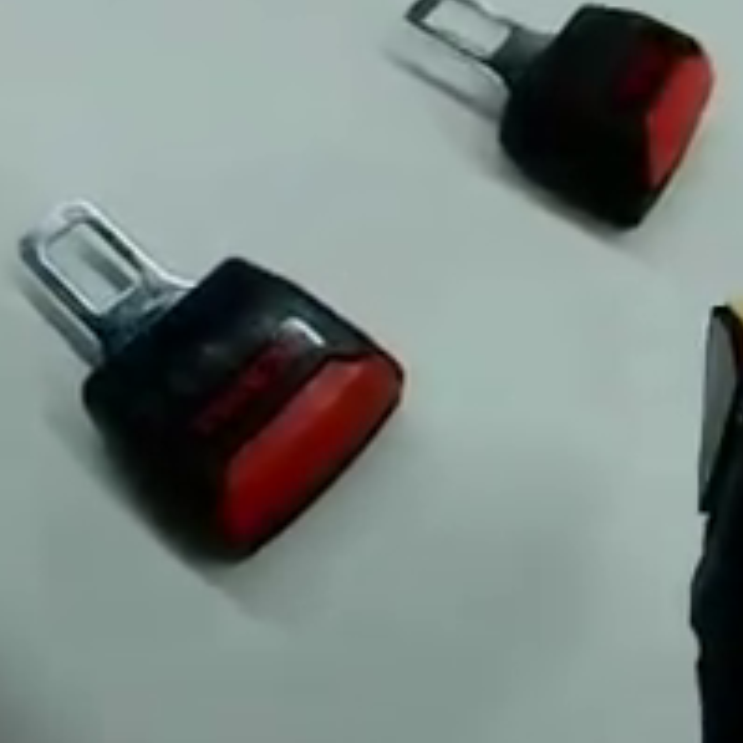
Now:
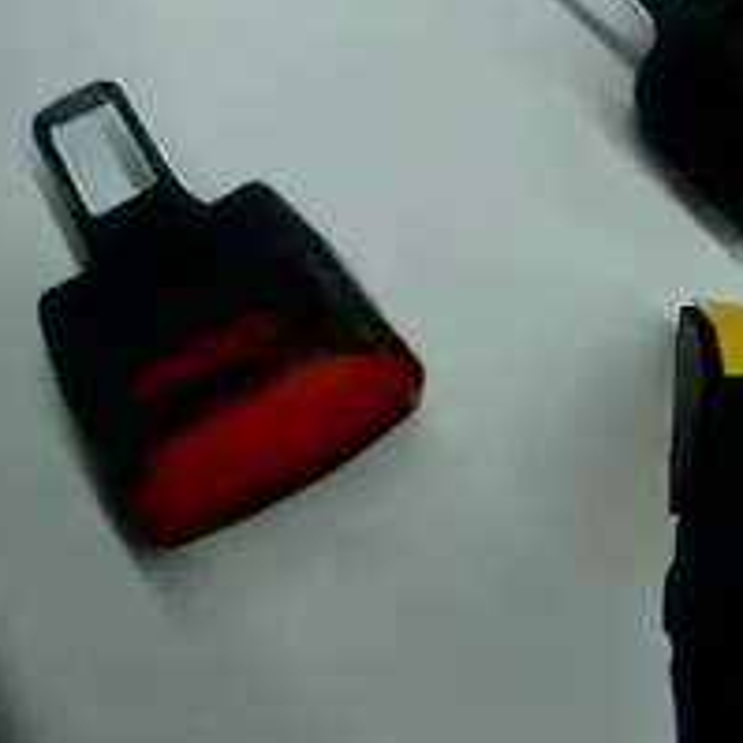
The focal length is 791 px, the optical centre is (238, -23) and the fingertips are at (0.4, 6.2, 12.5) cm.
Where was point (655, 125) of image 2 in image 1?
[520, 157]
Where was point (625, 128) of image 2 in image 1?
[495, 166]
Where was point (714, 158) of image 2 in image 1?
[573, 174]
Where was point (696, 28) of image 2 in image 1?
[539, 79]
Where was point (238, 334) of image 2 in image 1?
[261, 368]
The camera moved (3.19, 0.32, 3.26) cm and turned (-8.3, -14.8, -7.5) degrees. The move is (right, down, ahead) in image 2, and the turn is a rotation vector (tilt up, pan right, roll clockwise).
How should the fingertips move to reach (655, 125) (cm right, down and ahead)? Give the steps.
Same point in image 1: (520, 157)
Lens distortion: too large to triangulate
Depth by eye ≈ 14.6 cm
Right of the camera ≈ 8.7 cm
Down from the camera ≈ 3.1 cm
From the fingertips = (right, down, depth) − fingertips = (8.7, 3.1, 14.6) − (0.4, 6.2, 12.5) = (8.3, -3.1, 2.1) cm
Between the fingers? no
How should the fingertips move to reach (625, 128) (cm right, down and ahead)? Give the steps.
Same point in image 1: (495, 166)
Lens distortion: too large to triangulate
Depth by eye ≈ 15.3 cm
Right of the camera ≈ 8.3 cm
Down from the camera ≈ 3.3 cm
From the fingertips = (right, down, depth) − fingertips = (8.3, 3.3, 15.3) − (0.4, 6.2, 12.5) = (7.9, -2.9, 2.8) cm
Between the fingers? no
